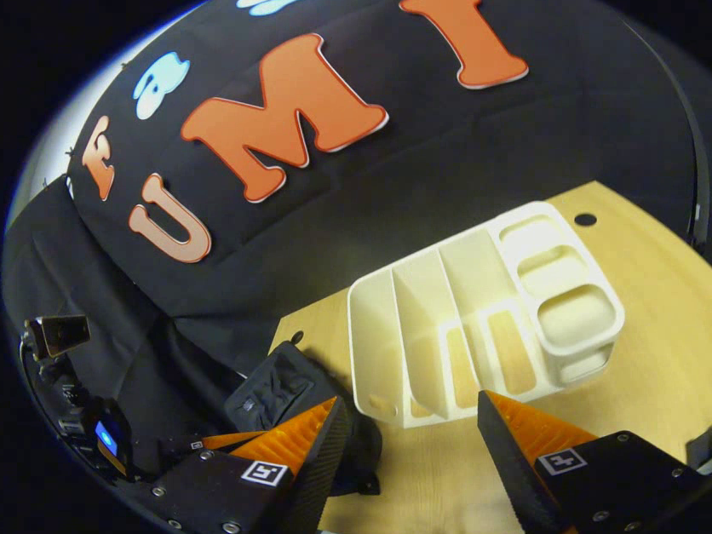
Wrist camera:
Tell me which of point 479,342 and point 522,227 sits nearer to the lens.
point 522,227
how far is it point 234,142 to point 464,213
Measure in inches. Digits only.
22.0
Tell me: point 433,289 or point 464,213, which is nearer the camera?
point 433,289
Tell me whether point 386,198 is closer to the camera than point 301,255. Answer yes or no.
yes
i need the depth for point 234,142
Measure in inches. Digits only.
18.2
